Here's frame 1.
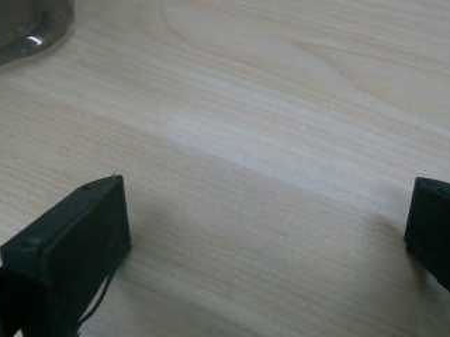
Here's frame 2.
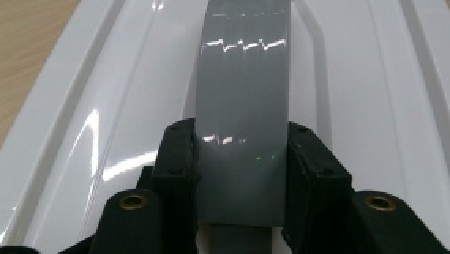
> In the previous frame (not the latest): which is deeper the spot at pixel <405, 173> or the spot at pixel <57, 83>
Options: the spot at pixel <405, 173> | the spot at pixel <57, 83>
the spot at pixel <57, 83>
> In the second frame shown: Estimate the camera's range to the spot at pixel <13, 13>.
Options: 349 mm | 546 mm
349 mm
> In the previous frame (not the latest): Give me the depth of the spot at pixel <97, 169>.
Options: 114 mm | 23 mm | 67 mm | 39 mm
114 mm
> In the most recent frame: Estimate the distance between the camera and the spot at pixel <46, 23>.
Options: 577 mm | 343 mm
343 mm
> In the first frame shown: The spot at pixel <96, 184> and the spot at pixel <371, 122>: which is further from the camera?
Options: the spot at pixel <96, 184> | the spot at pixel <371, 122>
the spot at pixel <371, 122>
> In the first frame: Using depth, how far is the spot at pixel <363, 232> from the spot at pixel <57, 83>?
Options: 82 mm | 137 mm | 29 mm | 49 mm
137 mm
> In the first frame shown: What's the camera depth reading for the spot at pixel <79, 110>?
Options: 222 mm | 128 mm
128 mm
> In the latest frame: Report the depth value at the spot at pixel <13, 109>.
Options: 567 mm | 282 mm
282 mm
